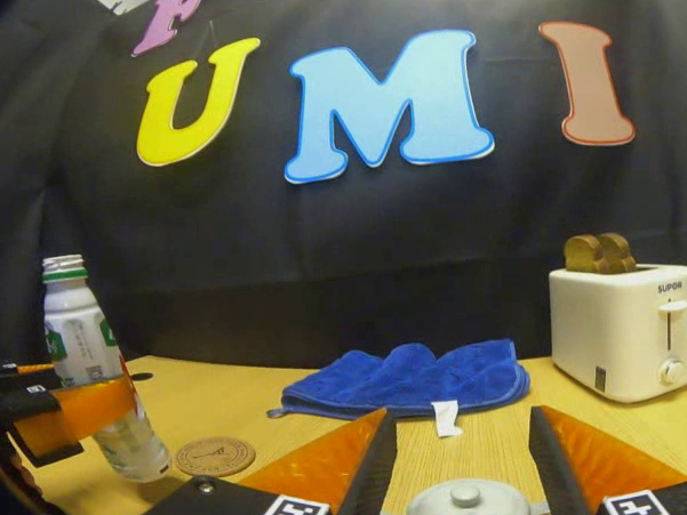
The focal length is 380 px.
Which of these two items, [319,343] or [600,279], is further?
[319,343]

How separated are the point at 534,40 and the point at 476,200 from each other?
46.4 cm

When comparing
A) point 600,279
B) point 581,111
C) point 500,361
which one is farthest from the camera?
point 581,111

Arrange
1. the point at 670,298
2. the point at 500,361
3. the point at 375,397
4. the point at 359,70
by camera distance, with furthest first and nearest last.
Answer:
the point at 359,70
the point at 500,361
the point at 375,397
the point at 670,298

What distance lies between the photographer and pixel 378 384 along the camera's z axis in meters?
0.44

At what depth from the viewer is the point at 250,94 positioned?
739 millimetres

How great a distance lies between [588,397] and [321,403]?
1.103ft

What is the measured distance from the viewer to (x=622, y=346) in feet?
0.96

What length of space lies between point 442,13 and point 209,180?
677mm

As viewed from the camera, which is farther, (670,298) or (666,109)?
(666,109)

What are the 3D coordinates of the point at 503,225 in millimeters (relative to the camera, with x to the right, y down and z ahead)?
(275, -65, 588)

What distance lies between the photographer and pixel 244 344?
2.368ft

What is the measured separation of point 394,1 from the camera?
0.69m

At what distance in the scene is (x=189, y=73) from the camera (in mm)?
741

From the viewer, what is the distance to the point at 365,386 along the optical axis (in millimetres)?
441

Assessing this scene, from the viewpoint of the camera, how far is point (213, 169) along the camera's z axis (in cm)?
73.9

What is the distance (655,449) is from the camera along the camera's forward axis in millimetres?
185

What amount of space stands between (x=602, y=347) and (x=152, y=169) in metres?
0.91

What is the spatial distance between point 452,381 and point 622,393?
213 mm

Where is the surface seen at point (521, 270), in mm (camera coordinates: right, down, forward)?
(307, 25, 578)

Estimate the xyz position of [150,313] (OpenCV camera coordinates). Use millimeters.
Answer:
(-454, 137, 741)

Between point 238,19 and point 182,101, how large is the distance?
296mm

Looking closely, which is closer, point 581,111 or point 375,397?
point 375,397
